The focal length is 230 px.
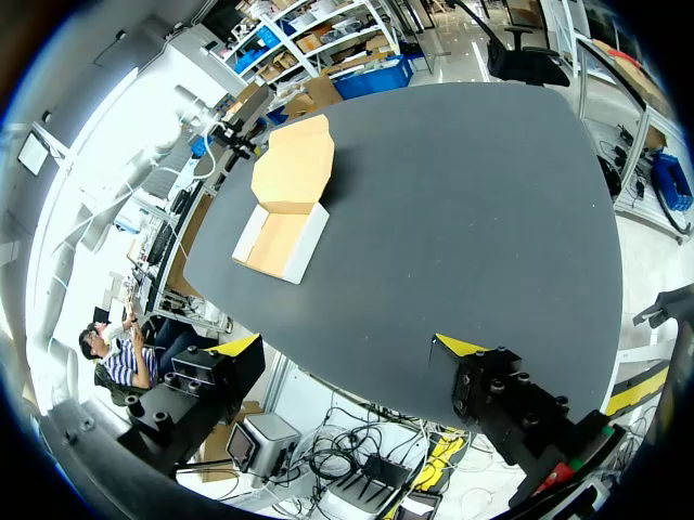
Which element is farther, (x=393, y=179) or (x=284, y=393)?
(x=284, y=393)

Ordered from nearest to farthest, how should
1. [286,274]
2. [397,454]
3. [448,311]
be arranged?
1. [448,311]
2. [286,274]
3. [397,454]

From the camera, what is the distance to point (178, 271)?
4.332 ft

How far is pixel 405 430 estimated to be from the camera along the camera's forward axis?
0.74 meters

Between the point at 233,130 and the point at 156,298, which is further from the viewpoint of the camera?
the point at 156,298

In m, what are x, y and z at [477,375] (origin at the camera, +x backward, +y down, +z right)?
(-0.063, 0.040, 0.044)

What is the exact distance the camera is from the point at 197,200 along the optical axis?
127.8 centimetres

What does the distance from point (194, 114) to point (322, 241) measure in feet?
2.01

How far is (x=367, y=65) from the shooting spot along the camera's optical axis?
5.868 feet

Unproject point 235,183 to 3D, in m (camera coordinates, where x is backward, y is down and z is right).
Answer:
(-0.748, -0.290, -0.428)

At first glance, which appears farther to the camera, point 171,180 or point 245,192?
point 171,180

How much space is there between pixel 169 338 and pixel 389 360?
171.9 cm

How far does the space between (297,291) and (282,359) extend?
100.6 centimetres

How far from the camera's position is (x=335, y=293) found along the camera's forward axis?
1.120ft

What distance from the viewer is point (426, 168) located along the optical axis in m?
0.35

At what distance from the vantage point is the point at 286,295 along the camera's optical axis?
38.9 cm

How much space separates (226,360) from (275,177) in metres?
0.46

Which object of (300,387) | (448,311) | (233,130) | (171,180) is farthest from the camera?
(171,180)

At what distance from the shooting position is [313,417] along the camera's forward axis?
3.047ft

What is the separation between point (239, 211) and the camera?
62.3cm

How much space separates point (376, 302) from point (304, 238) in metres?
0.16

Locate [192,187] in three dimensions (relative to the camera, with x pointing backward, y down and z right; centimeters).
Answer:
(-128.9, -52.0, -112.3)

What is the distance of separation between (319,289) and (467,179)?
29.2cm
